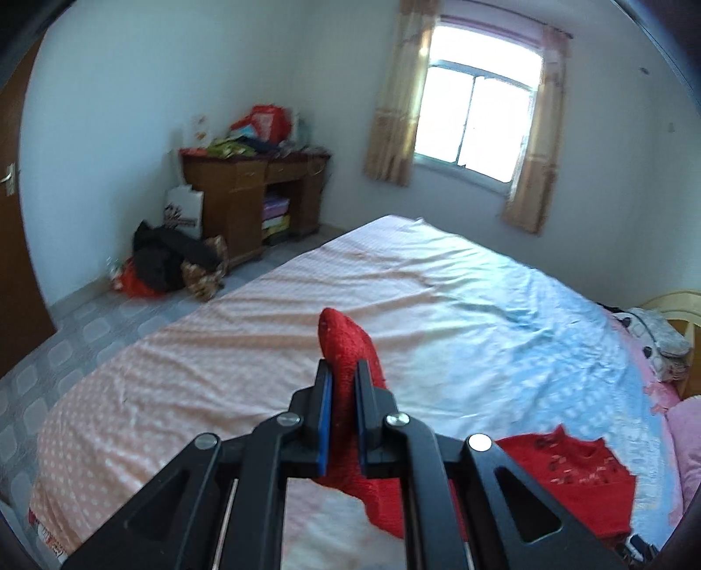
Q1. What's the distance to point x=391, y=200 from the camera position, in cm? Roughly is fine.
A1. 211 cm

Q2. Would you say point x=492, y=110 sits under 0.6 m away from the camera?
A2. no

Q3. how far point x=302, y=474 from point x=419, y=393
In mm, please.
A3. 380 mm

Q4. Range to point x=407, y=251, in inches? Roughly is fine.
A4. 36 in

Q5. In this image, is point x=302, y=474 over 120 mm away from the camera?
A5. no

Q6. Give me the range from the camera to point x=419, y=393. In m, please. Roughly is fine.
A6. 0.40 m

